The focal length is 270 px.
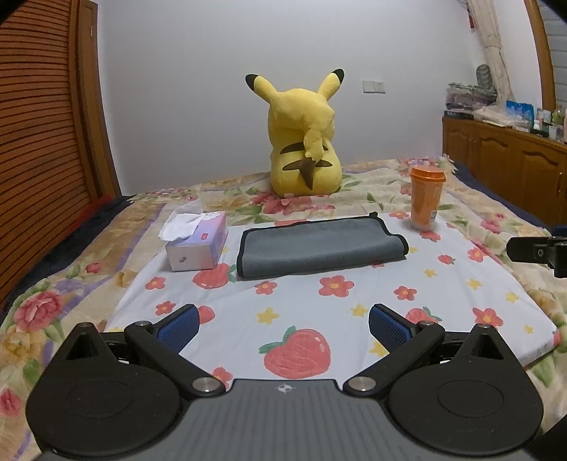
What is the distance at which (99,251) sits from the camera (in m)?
0.561

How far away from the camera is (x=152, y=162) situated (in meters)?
1.699

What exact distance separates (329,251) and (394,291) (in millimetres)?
136

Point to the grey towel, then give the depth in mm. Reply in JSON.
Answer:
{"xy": [320, 248], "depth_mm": 471}

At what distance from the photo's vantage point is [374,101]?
1605 mm

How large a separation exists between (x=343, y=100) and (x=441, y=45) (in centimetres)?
102.8

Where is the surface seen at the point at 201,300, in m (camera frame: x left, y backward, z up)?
(0.134, -0.391, -0.085)

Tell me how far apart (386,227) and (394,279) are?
19.9 cm

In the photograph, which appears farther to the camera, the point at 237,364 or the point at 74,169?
the point at 74,169

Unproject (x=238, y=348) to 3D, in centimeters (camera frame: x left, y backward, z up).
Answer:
(6.0, -30.4, -12.6)

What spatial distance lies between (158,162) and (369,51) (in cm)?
171.9

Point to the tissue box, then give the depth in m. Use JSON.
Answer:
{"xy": [196, 239], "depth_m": 0.455}

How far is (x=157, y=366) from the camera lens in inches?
2.66

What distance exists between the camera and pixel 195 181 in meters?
1.799

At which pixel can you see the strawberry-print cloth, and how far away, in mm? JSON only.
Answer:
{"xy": [319, 319], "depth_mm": 341}

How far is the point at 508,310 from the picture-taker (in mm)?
285

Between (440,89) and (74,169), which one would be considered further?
(440,89)

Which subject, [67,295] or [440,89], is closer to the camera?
[67,295]

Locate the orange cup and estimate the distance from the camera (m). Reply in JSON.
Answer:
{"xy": [425, 199], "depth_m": 0.501}

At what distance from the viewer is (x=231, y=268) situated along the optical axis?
1.541 feet

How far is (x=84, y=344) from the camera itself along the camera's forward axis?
73 mm
